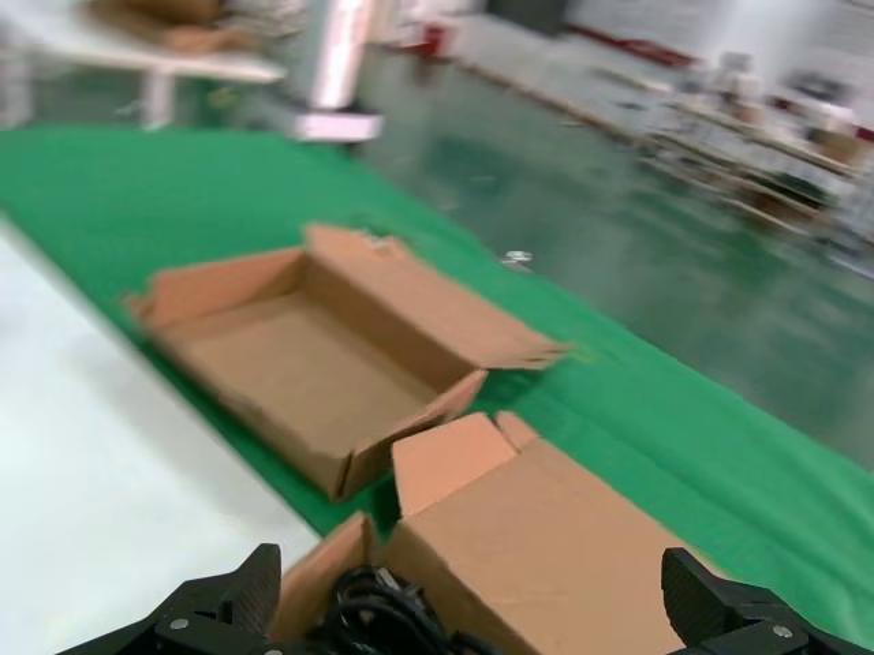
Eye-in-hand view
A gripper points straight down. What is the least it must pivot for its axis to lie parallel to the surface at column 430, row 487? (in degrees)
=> 60
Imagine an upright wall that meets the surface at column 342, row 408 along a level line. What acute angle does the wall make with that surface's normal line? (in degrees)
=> 3
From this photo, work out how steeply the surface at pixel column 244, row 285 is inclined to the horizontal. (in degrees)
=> 84
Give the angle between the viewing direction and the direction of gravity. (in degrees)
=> 59
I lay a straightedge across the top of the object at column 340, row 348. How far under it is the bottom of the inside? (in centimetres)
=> 5.1
